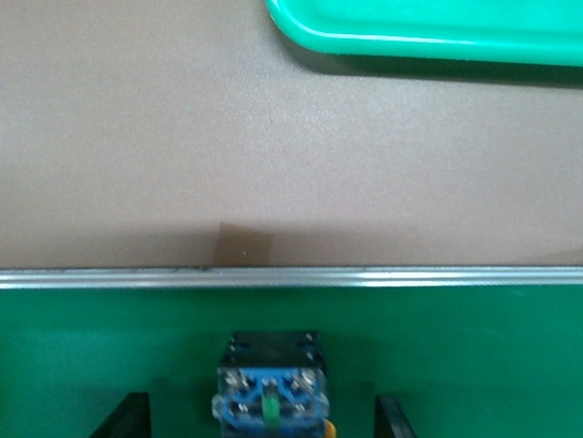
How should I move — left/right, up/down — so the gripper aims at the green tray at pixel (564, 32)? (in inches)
5 to the right, 6 up

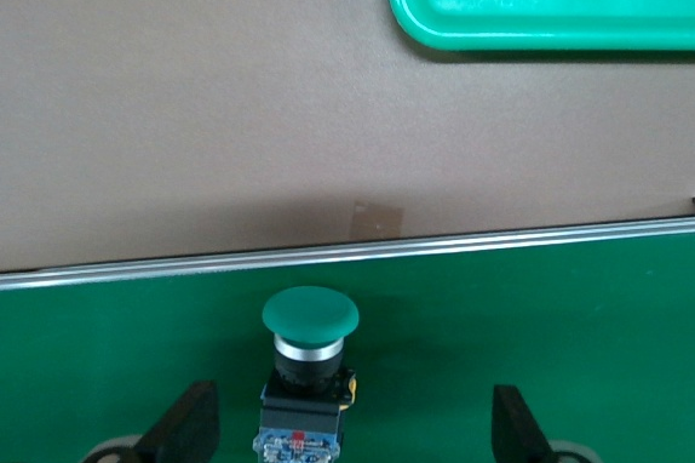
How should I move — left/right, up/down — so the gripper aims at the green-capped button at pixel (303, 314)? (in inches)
1 to the left, 1 up

